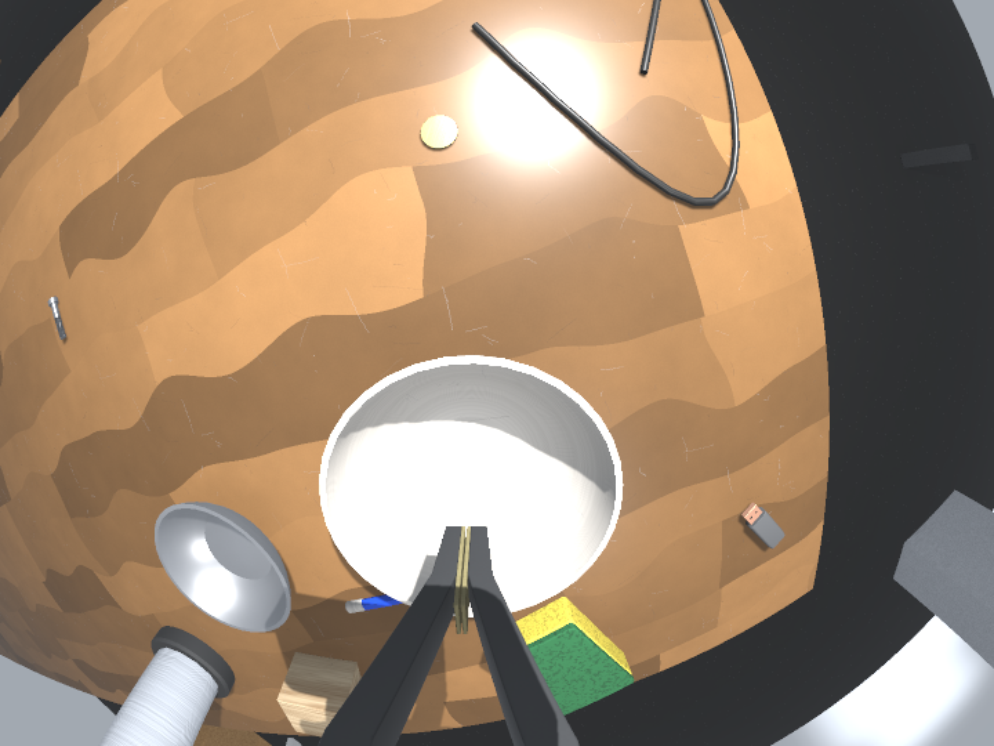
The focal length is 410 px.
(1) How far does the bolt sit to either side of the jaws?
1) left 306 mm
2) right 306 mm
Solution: 1) left 306 mm
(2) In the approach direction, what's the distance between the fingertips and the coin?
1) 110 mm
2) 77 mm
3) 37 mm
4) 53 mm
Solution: 2) 77 mm
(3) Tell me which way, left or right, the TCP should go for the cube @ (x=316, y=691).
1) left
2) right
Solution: 1) left
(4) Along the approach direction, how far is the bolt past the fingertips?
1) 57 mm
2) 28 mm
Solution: 1) 57 mm
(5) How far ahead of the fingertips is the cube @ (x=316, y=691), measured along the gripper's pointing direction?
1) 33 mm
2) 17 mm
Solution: 1) 33 mm
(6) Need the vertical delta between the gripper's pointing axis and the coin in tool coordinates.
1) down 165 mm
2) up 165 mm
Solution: 2) up 165 mm
